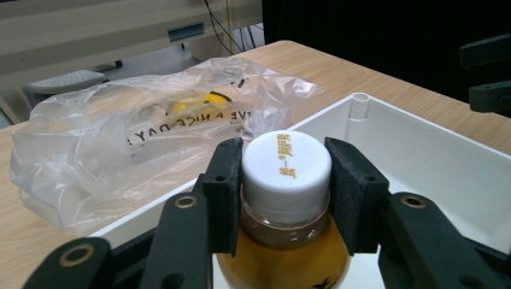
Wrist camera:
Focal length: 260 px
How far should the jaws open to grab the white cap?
The width across the white cap works out to 2.7cm.

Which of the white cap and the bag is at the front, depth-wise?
Of the bag and the white cap, the one nearer the lens is the white cap.

